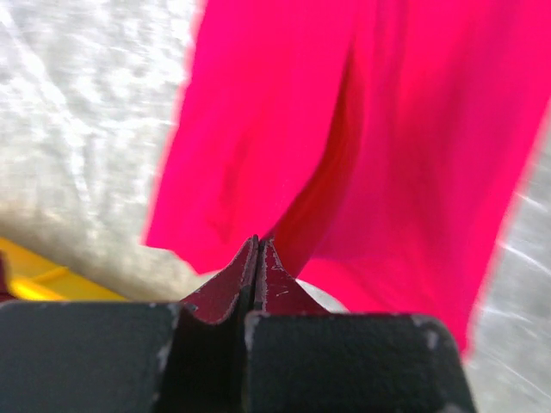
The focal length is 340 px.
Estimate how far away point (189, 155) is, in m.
0.261
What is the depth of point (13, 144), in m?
0.335
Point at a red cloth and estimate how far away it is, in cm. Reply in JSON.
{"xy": [362, 129], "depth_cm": 21.6}
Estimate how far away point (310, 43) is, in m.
0.222
